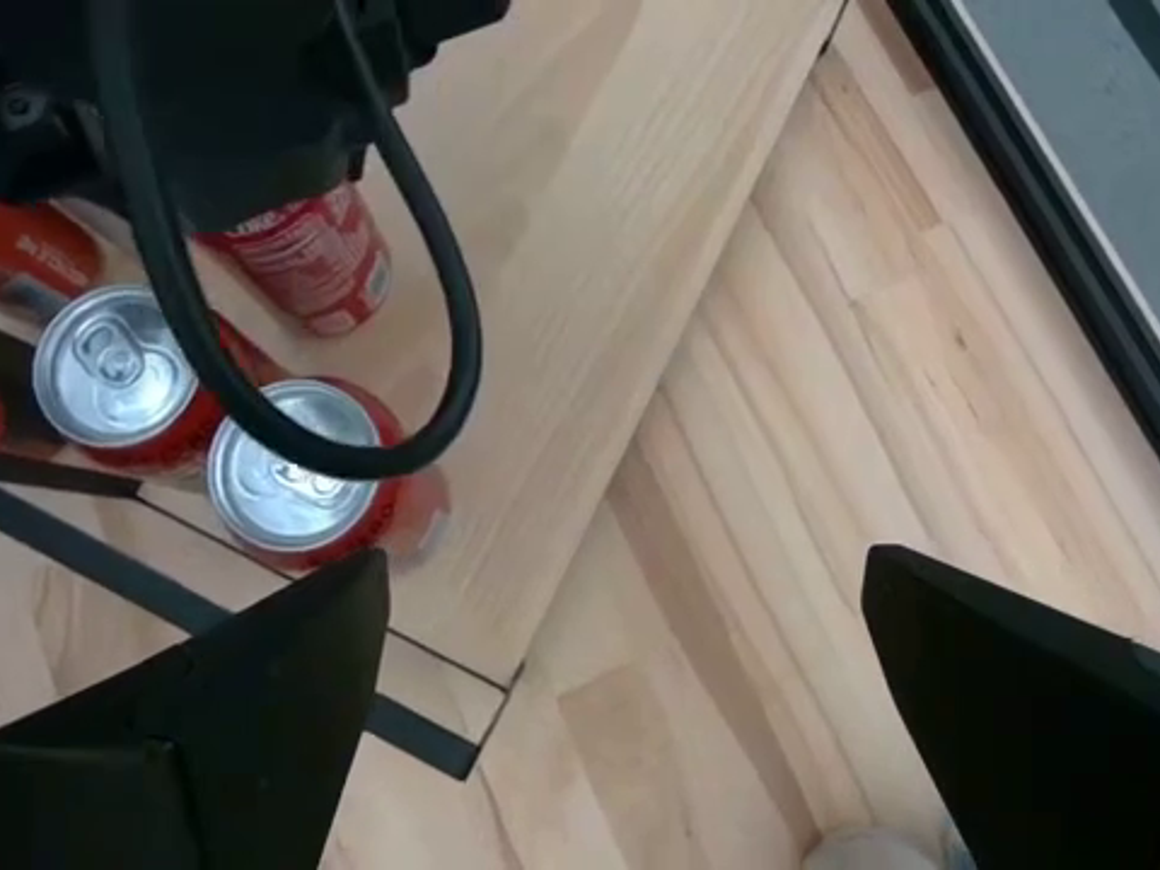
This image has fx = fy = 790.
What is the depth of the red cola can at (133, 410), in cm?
25.4
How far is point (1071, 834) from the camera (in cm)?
7.1
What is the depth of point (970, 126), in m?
0.445
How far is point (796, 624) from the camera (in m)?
0.397
